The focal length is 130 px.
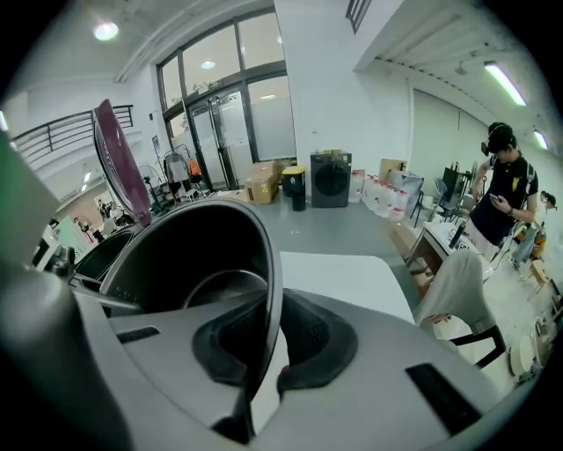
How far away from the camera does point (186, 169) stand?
2.99m

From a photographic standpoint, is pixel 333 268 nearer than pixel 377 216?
Yes

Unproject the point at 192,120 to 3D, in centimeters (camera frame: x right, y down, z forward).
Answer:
(-219.1, -258.1, 247.6)

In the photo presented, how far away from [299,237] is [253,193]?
51.51 inches

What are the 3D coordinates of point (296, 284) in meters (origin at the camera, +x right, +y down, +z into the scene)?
(0.041, 0.144, 0.296)

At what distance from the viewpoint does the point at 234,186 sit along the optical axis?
3.34 m

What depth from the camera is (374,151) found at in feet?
6.68

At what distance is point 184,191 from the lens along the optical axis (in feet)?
11.42

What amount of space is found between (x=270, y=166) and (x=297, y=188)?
688mm

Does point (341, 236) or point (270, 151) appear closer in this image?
point (341, 236)

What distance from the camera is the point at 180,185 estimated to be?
10.895ft

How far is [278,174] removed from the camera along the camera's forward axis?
2.84m

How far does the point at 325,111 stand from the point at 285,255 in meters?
2.71

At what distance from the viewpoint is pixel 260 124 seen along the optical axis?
8.024ft

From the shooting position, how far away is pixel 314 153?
1.81 metres

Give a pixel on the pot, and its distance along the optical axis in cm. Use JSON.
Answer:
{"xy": [193, 256], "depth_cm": 17.7}

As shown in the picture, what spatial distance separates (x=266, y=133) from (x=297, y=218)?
79.39 inches

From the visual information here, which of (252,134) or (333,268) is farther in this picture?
(252,134)
